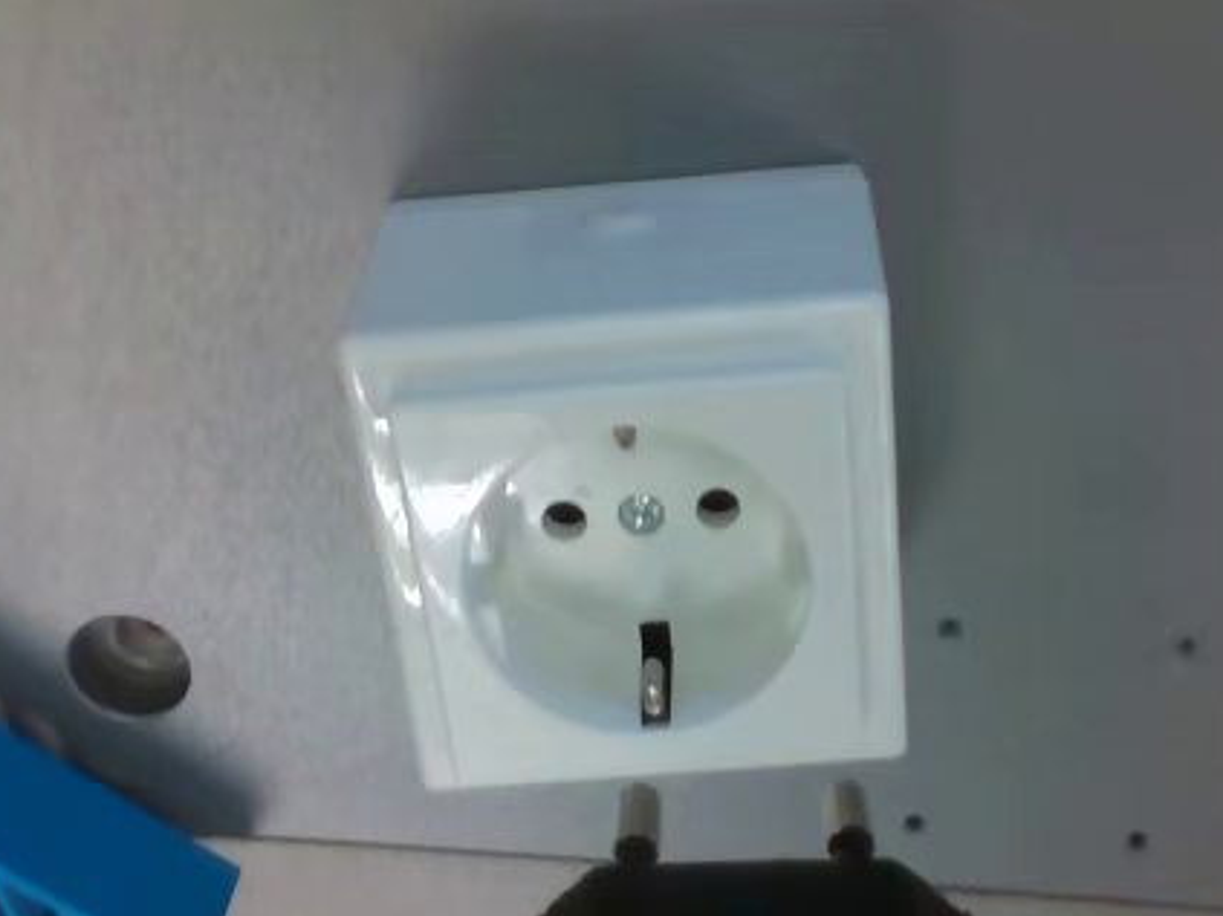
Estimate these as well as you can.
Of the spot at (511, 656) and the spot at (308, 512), the spot at (511, 656) is higher.
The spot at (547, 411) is 4.9 centimetres above the work surface.
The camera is 22.7 centimetres above the work surface.
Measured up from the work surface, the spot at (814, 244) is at 2.9 centimetres.
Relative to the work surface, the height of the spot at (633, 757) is 5.1 centimetres.
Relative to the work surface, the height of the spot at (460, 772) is 5.0 centimetres.
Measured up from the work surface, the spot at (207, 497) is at 0.0 centimetres.
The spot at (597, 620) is 3.7 centimetres above the work surface.
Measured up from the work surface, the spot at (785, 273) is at 3.7 centimetres.
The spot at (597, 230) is 1.8 centimetres above the work surface.
